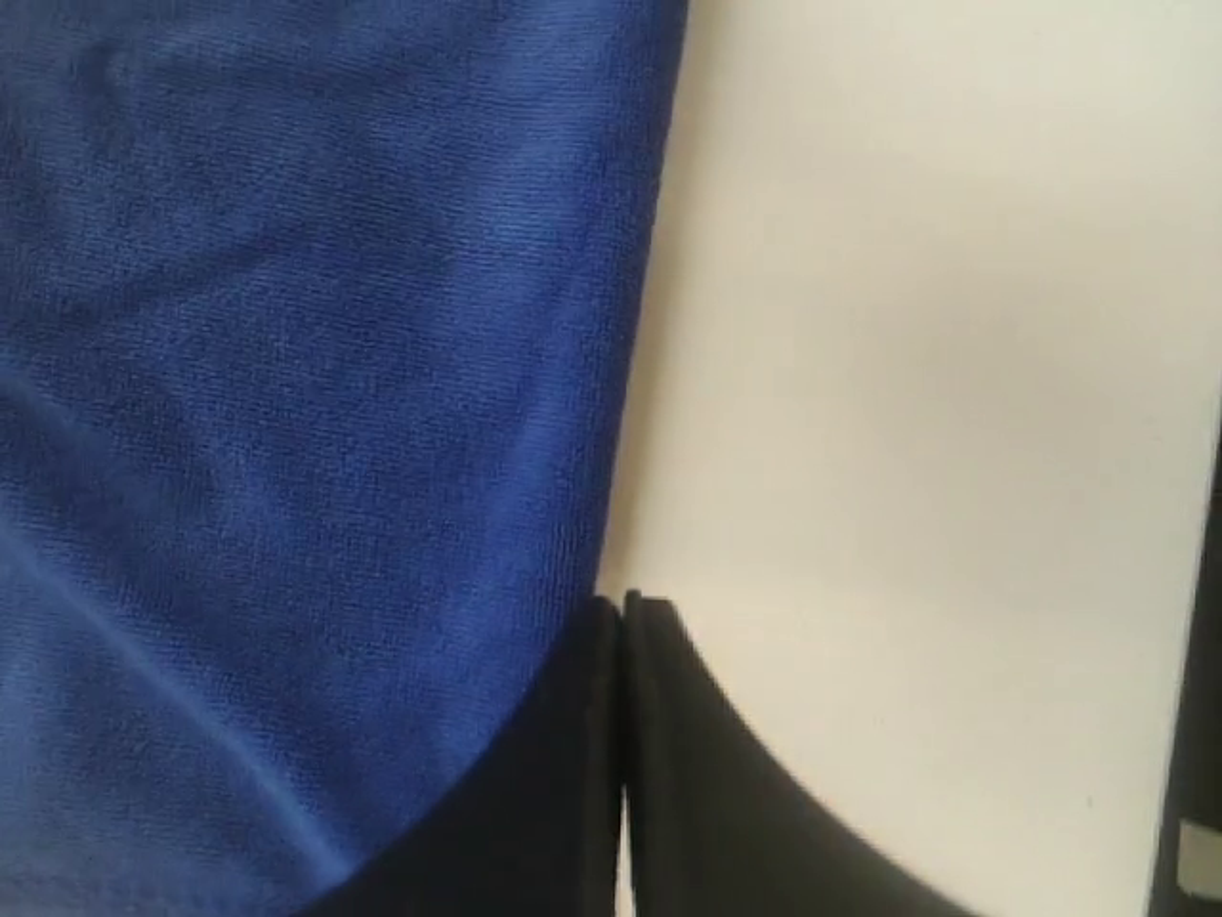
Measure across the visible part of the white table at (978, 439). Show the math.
Actual size ≈ 11.9 cm
Opposite edges: (634, 388), (1208, 474)
Size in the image = √((1208 - 634)² + (474 - 388)²) = 580 px
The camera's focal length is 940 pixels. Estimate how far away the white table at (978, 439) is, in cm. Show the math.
Distance = focal length × actual size / size in the image = 940 × 11.9 / 580 = 19.3 cm
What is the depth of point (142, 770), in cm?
17.7
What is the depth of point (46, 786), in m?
0.175
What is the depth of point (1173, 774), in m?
0.190
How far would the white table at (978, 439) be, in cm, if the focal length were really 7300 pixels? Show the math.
Distance = focal length × actual size / size in the image = 7300 × 11.9 / 580 = 149.8 cm
